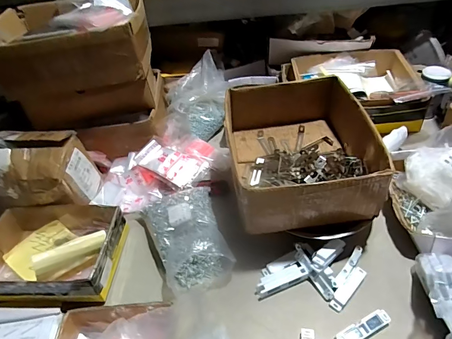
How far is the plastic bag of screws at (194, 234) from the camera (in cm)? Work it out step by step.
Endpoints: (172, 193), (208, 289)
Real size ≈ 20.4 cm
Apparent size = sqrt((208 - 172)^2 + (289 - 193)^2) = 103 px
Focal length ≈ 330 px
Distance from the camera = focal length * real size / apparent size = 330 * 20.4 / 103 = 65.4 cm
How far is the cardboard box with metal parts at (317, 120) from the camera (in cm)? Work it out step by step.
Endpoints: (231, 180), (391, 158)
Real size ≈ 32.2 cm
Apparent size = sqrt((391 - 231)^2 + (180 - 158)^2) = 162 px
Distance from the camera = focal length * real size / apparent size = 330 * 32.2 / 162 = 65.6 cm
